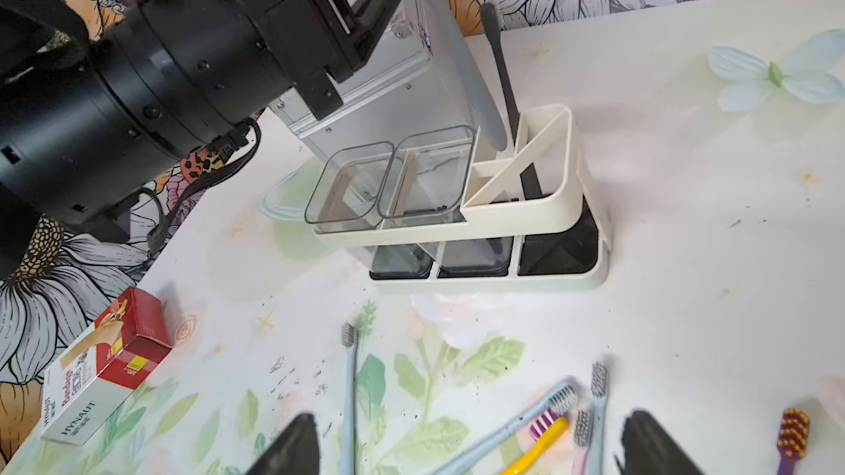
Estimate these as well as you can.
> From the fingertips, how far forward (along the gripper axis) is the white toothbrush holder at (x=569, y=199)?
(A) 10.6 inches
(B) 22.4 inches
(C) 7.3 inches
(D) 15.4 inches
C
> For alignment with the white toothbrush holder at (x=569, y=199), what lateral step should the arm take?
(A) 2.4 inches to the right
(B) 2.4 inches to the left
A
